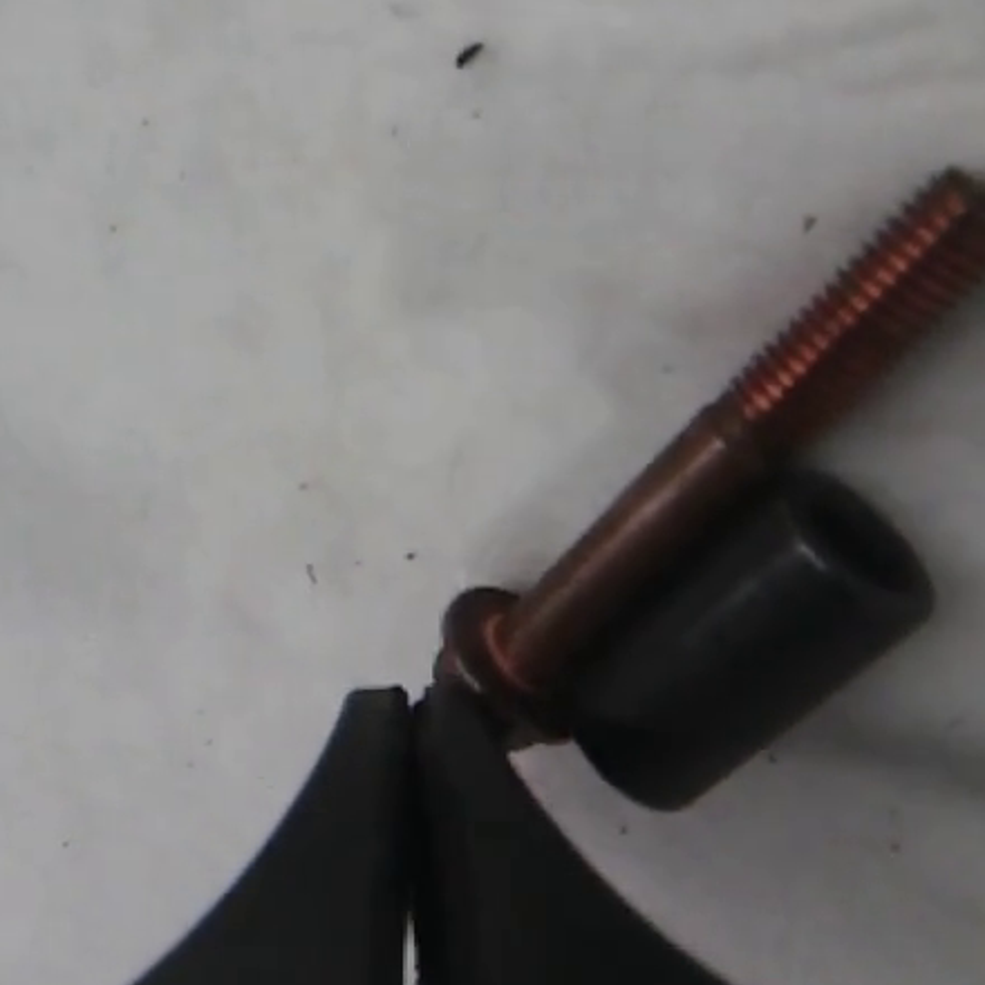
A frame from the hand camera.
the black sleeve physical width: 1.7 centimeters
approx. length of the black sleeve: 3.8 centimeters
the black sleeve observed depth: 10.3 centimeters
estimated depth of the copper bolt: 10.6 centimeters
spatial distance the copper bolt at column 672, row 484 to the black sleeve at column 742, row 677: 1.9 centimeters
